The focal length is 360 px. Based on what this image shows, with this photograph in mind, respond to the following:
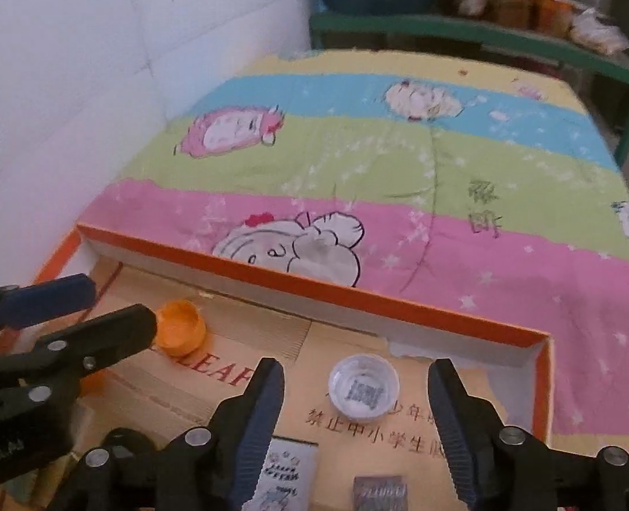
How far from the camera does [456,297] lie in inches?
7.19

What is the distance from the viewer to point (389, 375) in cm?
14.7

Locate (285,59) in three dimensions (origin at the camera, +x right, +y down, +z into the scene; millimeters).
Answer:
(-53, -307, 503)

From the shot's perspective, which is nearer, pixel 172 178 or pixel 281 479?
pixel 281 479

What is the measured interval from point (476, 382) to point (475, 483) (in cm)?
9.5

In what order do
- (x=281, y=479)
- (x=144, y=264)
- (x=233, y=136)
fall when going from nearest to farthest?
(x=281, y=479) → (x=144, y=264) → (x=233, y=136)

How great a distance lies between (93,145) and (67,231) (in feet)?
0.293

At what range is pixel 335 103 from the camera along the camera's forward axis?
0.355m

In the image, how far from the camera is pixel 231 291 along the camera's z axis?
7.60 inches

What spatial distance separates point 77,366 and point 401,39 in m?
1.277

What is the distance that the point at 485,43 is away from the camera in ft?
1.953

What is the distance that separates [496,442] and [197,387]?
0.461 ft

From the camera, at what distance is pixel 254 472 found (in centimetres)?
7.8

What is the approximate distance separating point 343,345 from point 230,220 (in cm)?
12.5

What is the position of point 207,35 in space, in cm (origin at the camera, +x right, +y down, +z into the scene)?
(-15.9, -30.8, 42.3)

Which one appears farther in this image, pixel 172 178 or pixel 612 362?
pixel 172 178

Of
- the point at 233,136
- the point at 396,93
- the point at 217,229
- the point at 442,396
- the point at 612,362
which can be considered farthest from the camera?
the point at 396,93

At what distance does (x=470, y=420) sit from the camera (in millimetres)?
77

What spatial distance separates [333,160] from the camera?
0.280 meters

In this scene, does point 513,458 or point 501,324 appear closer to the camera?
point 513,458

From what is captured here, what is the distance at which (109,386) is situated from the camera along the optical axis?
0.541 ft

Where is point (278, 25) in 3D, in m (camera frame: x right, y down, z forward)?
(-0.081, -0.439, 0.585)

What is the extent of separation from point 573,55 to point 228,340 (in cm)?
81.7
